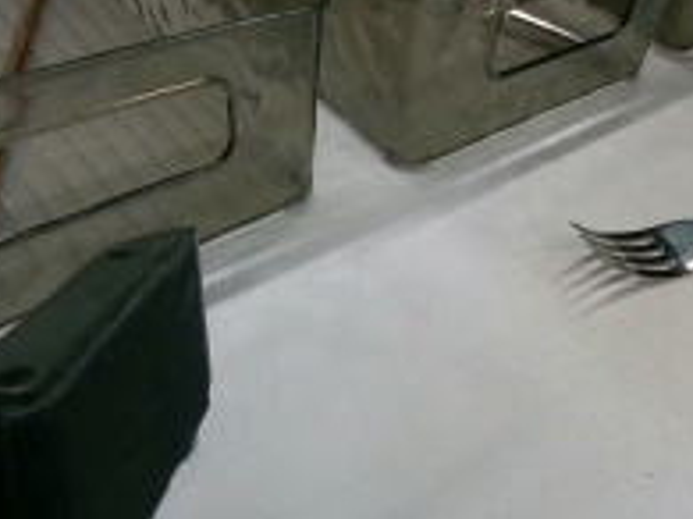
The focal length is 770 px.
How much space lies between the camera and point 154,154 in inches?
11.19

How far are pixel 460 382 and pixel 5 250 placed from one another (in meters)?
0.127

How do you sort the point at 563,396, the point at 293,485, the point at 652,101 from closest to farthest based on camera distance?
the point at 293,485
the point at 563,396
the point at 652,101

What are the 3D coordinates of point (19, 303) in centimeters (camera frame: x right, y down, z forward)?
(-8.9, 1.2, 22.5)

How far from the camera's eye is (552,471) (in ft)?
0.669

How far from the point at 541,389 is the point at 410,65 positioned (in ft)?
0.375

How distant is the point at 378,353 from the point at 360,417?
0.023m

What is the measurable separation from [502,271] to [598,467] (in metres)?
0.074

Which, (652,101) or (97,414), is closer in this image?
(97,414)

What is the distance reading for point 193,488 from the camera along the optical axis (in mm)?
198

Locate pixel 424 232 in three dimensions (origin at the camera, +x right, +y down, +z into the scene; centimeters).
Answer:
(2.8, -0.9, 26.7)

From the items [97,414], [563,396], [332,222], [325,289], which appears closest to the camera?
[97,414]

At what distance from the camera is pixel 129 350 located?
8.1 centimetres

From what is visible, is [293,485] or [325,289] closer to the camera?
[293,485]

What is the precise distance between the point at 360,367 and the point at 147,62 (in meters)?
0.101

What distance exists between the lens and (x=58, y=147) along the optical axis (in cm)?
28.3

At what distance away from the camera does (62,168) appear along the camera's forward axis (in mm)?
275

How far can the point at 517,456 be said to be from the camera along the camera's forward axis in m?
0.207

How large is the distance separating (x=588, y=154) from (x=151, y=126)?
0.171 metres

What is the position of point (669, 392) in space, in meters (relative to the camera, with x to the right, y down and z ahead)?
(0.097, 0.040, 0.223)

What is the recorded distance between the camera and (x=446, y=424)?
8.39 inches

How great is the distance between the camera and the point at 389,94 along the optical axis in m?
0.274

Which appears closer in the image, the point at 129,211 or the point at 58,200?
the point at 129,211
